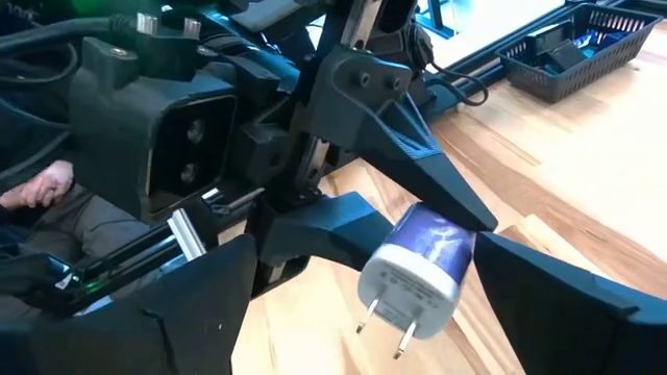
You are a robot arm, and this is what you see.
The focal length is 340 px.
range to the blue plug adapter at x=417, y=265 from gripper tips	15 mm
